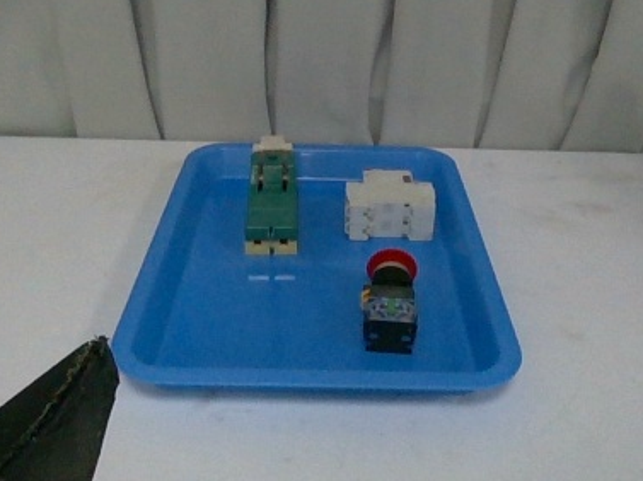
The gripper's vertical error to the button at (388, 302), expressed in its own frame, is 227 mm down.
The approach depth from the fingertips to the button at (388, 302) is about 300 mm.
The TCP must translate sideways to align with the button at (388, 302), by 40 mm right.
